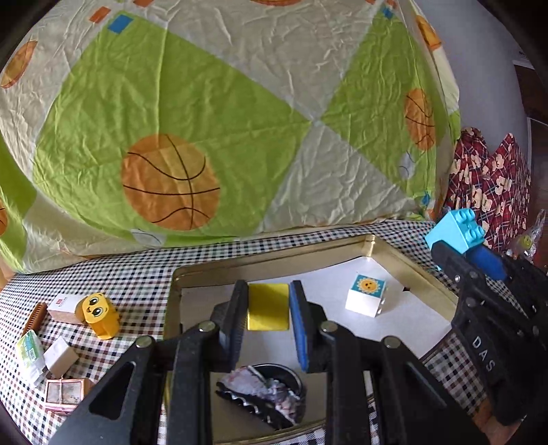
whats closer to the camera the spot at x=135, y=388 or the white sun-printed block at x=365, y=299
The spot at x=135, y=388, it seems.
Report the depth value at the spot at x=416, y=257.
Around 31.6 centimeters.
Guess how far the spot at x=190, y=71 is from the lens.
It's roughly 22.2 centimeters from the lens.
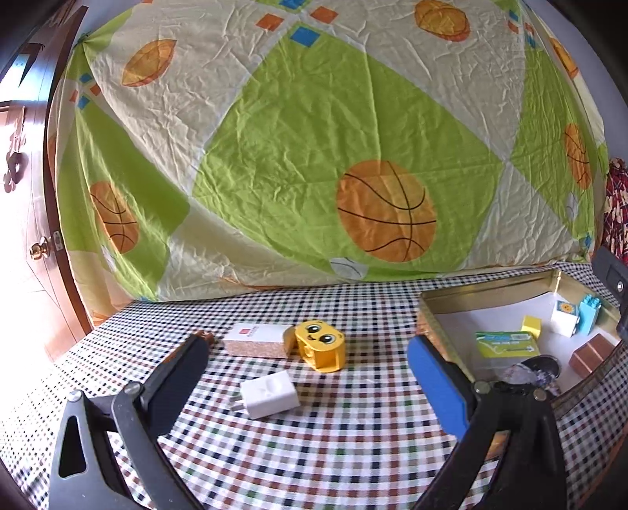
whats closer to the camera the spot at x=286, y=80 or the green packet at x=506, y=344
The green packet at x=506, y=344, it seems.
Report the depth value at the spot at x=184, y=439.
Around 15.6 centimeters.
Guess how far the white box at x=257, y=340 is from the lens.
It's roughly 26.0 centimeters from the lens.
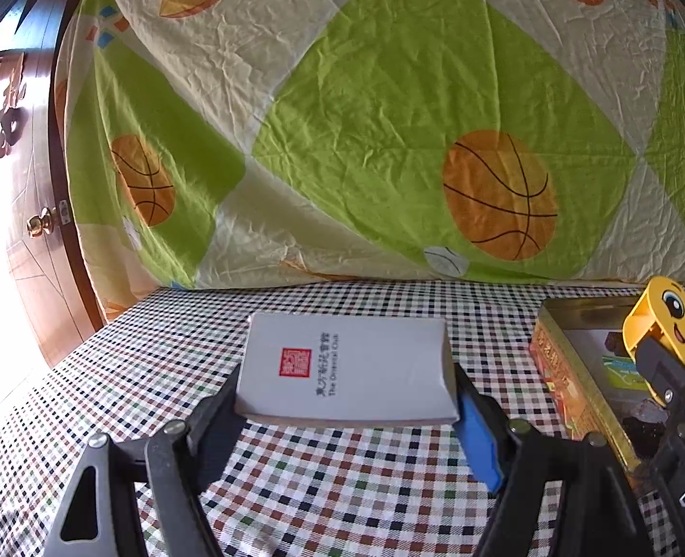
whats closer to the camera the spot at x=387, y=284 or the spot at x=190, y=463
The spot at x=190, y=463, it seems.
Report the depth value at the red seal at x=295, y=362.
Around 9.8 centimeters.
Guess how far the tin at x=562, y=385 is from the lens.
It's roughly 17.0 centimeters from the lens.
